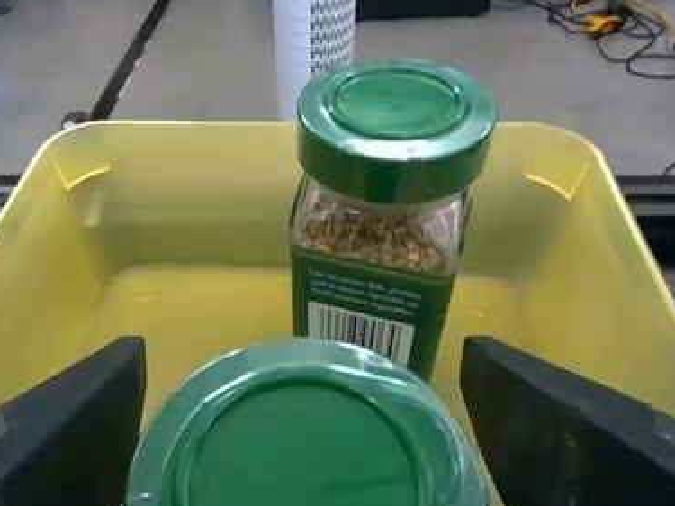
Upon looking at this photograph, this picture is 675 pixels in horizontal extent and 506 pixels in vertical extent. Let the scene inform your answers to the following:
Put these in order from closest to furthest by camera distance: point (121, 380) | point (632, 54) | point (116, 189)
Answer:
point (121, 380) < point (116, 189) < point (632, 54)

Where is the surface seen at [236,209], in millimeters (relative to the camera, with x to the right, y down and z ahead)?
(-40, -17, 225)

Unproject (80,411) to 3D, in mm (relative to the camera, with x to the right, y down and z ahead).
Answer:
(-33, 20, 71)

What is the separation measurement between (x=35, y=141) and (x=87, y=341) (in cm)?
188.8

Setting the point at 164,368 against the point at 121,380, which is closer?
the point at 121,380

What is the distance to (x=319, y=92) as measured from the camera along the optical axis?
14.0cm

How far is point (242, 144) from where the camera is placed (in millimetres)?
208

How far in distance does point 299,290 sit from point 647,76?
233.8 cm

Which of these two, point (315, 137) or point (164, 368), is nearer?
point (315, 137)

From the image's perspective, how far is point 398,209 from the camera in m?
0.134

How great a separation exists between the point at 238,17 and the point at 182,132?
2.515 meters

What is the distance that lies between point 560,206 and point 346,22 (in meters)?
1.091

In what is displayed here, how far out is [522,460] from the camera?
0.091m

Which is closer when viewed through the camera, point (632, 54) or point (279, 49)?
point (279, 49)

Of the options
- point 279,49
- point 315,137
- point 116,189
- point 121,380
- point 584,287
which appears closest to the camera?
point 121,380

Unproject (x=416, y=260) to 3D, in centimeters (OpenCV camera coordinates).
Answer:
(1.8, 0.2, 14.3)

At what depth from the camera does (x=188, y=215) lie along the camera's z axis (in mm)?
226

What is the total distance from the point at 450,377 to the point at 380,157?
0.372 ft

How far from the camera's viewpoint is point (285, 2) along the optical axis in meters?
1.151

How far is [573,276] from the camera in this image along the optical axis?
202mm

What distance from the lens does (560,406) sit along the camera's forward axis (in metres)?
0.082

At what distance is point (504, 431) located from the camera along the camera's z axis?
0.095m

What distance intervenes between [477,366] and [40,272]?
0.497 feet
